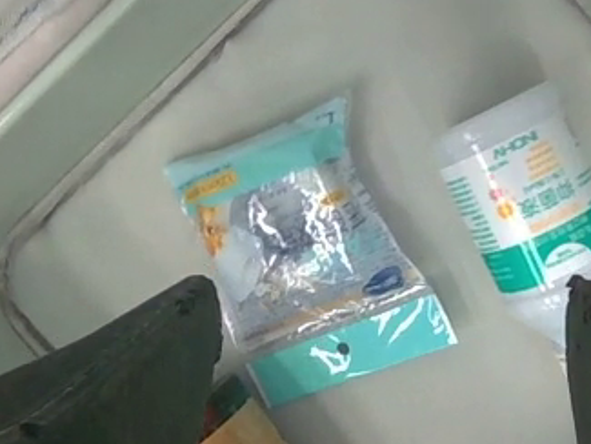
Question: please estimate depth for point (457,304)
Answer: I'd estimate 277 mm.

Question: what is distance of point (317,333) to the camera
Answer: Approximately 282 mm.

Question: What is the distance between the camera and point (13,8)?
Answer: The camera is 214 mm from point (13,8).

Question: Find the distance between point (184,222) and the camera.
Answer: The depth is 299 mm.

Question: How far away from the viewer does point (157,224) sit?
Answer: I'd estimate 302 mm.

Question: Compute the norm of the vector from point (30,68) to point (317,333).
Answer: Somewhere around 129 mm.

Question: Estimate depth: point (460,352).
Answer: 279 mm.

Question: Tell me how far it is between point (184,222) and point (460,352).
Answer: Just about 112 mm.

